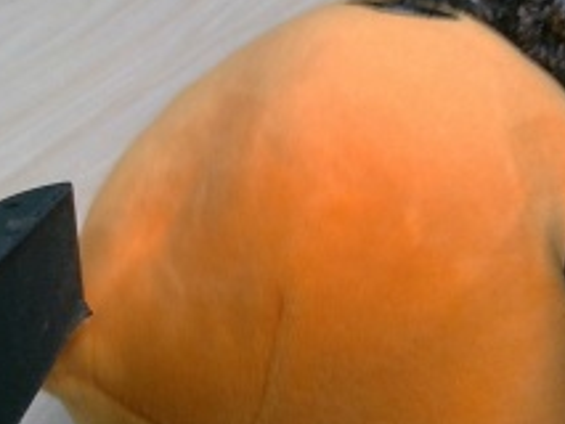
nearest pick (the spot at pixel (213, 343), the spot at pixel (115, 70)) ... spot at pixel (213, 343)
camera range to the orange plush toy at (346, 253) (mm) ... 82
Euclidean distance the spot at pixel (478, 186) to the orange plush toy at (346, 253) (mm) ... 23
